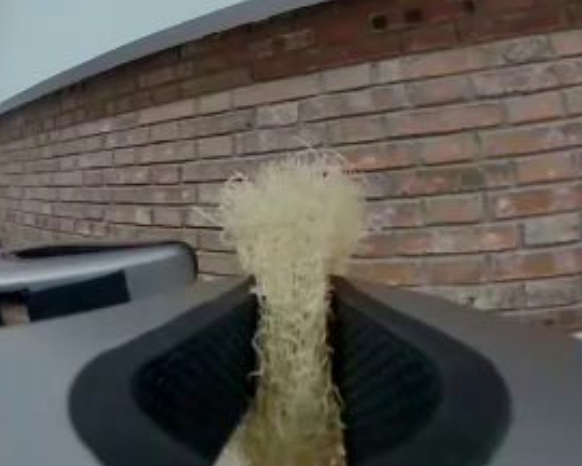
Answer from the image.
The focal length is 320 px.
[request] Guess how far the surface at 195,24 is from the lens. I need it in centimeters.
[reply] It's 64.2 centimeters away.
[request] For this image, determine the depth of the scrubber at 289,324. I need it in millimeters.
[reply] I'd estimate 101 millimeters.
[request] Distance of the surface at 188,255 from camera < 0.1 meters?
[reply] Nope.
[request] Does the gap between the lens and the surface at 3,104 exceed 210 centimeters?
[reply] Nope.
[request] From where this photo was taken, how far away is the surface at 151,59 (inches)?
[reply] It's about 33.7 inches away.
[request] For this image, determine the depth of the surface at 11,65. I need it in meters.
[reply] Looks like 1.042 meters.
